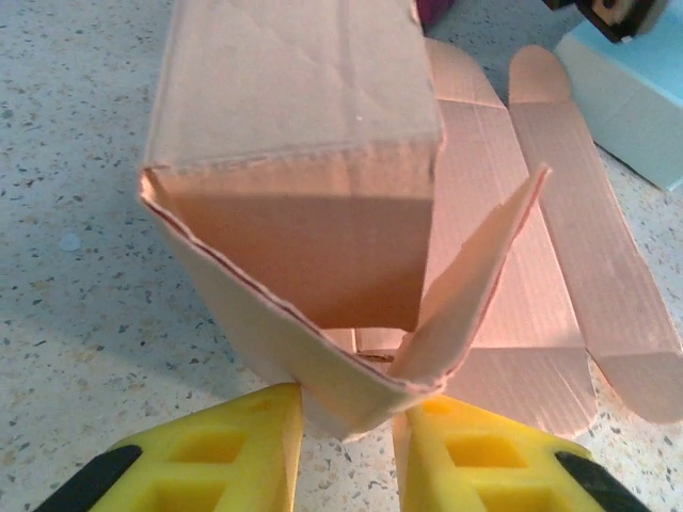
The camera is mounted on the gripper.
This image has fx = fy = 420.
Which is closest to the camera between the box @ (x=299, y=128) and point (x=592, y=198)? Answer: the box @ (x=299, y=128)
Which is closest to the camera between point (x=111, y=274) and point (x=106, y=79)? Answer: point (x=111, y=274)
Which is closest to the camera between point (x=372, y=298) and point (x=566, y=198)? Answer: point (x=372, y=298)
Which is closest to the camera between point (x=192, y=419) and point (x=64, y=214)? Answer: point (x=192, y=419)
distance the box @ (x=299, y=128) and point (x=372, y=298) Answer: 3.3 cm
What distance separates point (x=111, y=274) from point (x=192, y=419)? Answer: 9.8 cm
